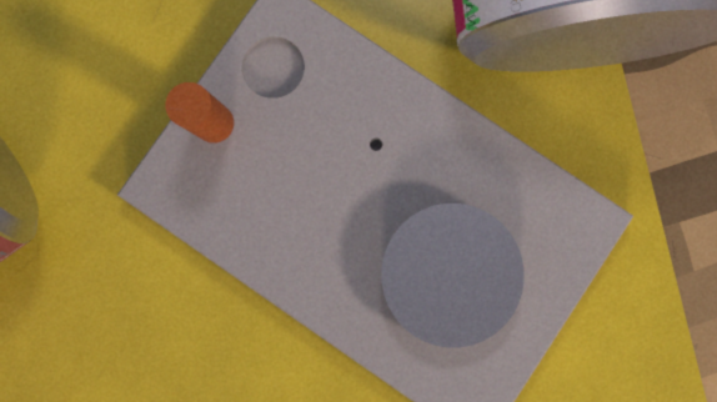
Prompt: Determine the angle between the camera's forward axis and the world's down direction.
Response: 3°

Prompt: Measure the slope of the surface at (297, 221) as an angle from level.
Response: 0°

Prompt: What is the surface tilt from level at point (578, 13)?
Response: 48°

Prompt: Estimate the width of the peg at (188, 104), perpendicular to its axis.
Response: 1.3cm

